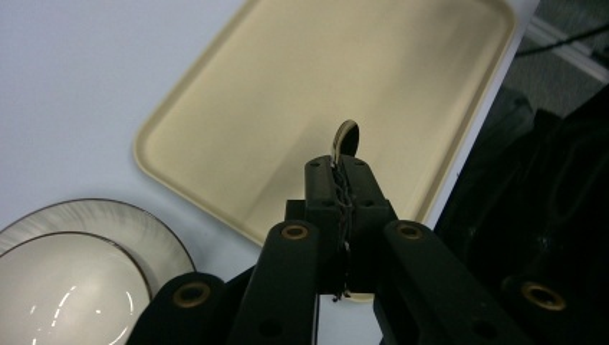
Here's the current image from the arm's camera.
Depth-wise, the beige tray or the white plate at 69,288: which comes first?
The white plate.
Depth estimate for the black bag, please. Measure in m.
Around 0.287 meters.
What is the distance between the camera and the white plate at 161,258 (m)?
Around 0.248 meters.
